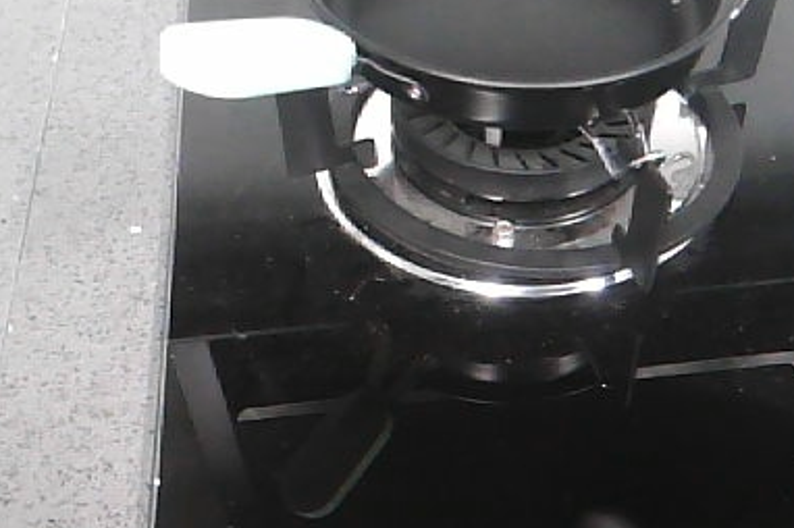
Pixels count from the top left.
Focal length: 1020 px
### What sign is the pale handle's horizontal offset from centre if leftward counts as positive, positive or negative?
positive

### Compared with panning left, does panning the camera right carry less or more chance of the pale handle blocking the middle of the view?
less

